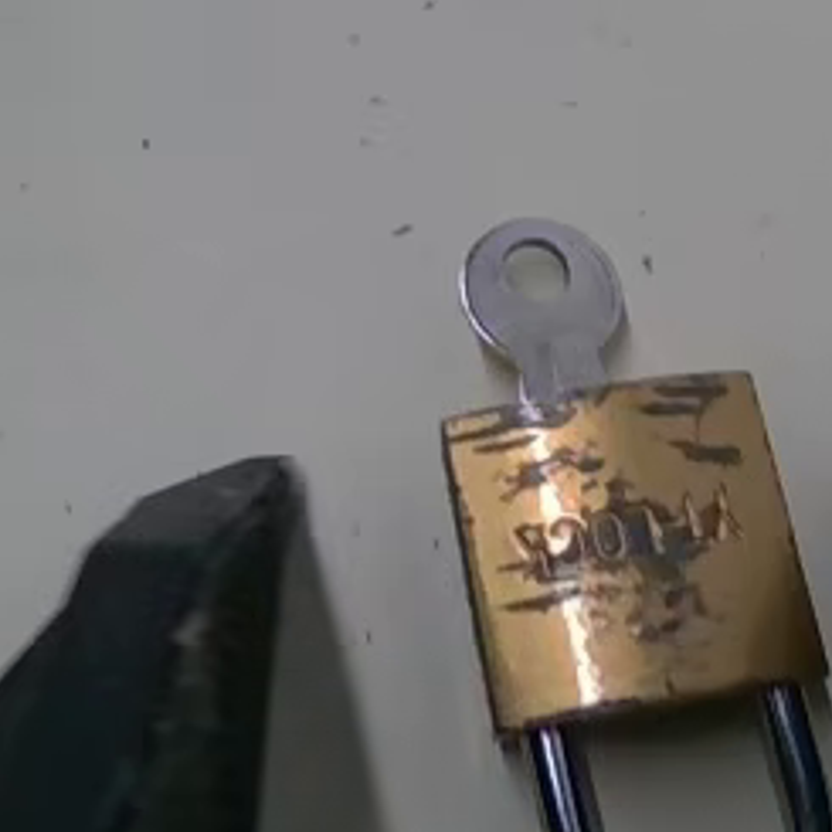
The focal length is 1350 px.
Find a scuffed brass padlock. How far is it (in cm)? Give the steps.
Position in the image: (629, 558)
Endpoints: (480, 629), (800, 569)
Size in the image = sqrt((800 - 480)^2 + (629 - 569)^2) = 326 px
True size: about 2.3 cm
Distance from the camera = focal length * true size / size in the image = 1350 * 2.3 / 326 = 9.5 cm
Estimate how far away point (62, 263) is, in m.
0.114
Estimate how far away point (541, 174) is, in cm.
11.8
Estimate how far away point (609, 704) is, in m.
0.092
